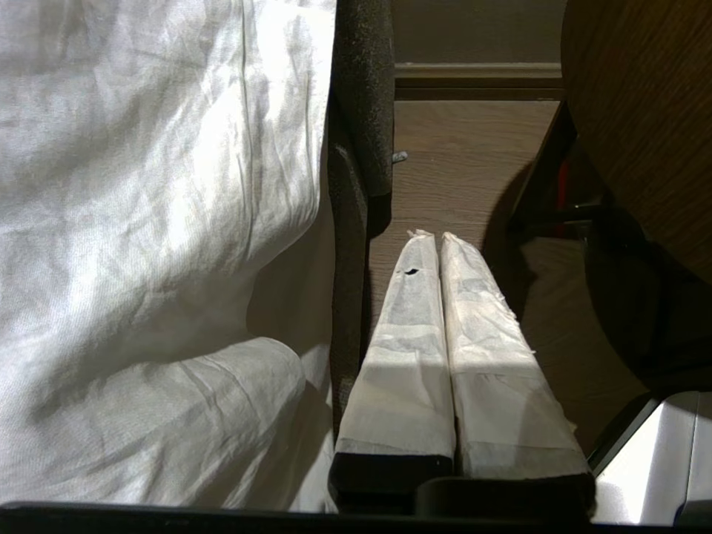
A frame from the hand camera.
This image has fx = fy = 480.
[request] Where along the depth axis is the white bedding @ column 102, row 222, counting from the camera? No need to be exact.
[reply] About 0.14 m
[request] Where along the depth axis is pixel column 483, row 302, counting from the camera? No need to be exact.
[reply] About 0.10 m
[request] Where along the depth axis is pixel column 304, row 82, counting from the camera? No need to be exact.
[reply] About 0.20 m
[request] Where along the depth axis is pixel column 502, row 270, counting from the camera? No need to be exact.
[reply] About 0.71 m
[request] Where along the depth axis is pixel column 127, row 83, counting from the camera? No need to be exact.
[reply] About 0.15 m
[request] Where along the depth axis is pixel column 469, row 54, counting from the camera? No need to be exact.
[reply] About 0.73 m
